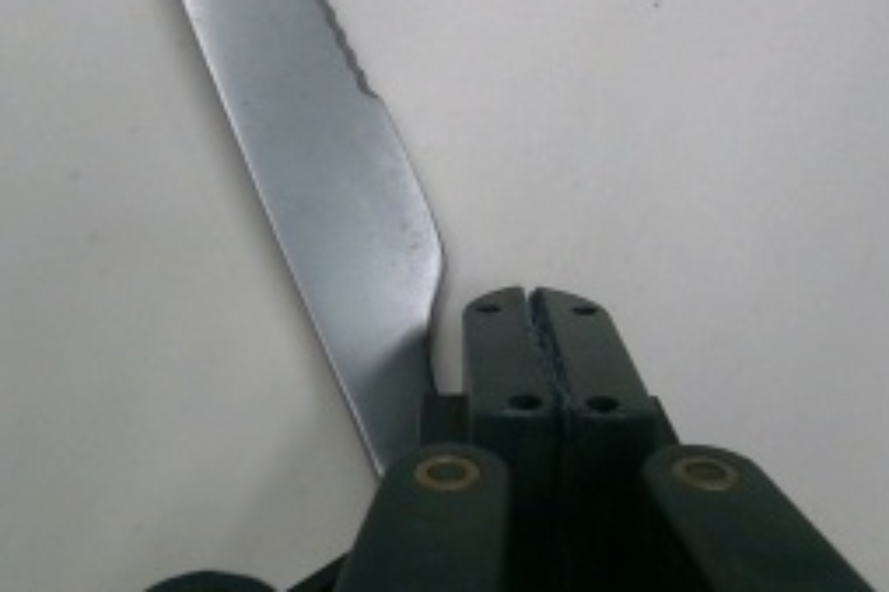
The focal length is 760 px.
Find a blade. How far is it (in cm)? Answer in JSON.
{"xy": [313, 127], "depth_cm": 10.5}
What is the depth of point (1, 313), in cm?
9.3
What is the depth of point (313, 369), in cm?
10.3
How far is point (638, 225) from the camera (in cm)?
11.8
